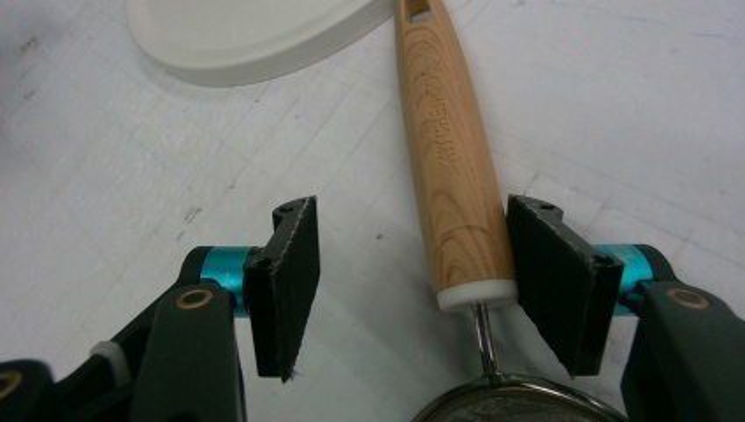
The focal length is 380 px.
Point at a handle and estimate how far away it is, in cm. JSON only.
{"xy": [459, 201], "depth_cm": 10.3}
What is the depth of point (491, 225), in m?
0.089
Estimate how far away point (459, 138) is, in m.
0.111
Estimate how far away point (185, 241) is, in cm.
15.2
